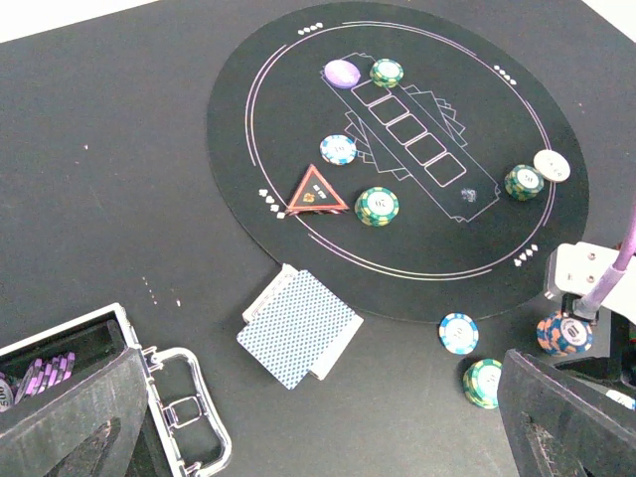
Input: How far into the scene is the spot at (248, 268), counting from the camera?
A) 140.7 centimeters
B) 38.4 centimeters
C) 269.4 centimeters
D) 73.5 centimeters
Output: B)
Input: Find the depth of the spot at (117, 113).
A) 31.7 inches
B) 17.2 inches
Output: B)
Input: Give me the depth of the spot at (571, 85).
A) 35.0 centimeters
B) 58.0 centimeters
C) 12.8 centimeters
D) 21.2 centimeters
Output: B)
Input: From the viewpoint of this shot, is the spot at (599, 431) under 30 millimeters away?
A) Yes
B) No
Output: B)
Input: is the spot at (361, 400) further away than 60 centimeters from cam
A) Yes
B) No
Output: B)
